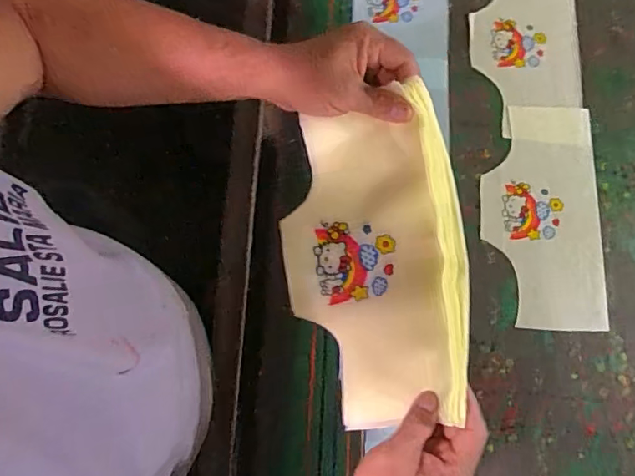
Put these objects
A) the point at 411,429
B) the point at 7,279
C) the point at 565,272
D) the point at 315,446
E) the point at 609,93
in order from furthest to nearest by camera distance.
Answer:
1. the point at 609,93
2. the point at 565,272
3. the point at 315,446
4. the point at 411,429
5. the point at 7,279

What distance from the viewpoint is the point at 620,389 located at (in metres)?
0.58

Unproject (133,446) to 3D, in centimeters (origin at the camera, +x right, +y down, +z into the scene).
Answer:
(-14.5, 16.4, 38.1)

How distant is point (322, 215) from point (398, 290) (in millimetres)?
102

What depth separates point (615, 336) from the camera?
1.965ft

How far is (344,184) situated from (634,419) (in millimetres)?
452

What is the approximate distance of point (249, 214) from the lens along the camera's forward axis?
2.031 ft

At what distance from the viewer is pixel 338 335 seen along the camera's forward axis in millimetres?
467

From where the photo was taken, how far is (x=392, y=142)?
0.44 metres

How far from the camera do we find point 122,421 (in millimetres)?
367

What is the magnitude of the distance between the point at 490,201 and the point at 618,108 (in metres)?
0.24

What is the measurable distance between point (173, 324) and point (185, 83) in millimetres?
231

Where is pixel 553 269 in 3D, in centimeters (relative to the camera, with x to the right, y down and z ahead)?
(30.0, 4.0, 61.5)

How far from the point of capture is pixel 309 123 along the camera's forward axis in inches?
17.82

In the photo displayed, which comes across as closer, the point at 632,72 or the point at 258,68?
the point at 258,68

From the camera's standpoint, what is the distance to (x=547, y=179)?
64.5 centimetres

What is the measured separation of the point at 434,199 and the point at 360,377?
0.584ft

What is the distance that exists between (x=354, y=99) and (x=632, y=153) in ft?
1.52

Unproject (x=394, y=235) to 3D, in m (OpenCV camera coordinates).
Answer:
(0.072, -0.002, 0.454)

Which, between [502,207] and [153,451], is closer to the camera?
[153,451]

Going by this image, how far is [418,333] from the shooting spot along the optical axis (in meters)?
0.44

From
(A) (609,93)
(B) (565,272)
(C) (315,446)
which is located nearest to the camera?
(C) (315,446)

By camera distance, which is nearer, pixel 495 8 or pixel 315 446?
pixel 315 446
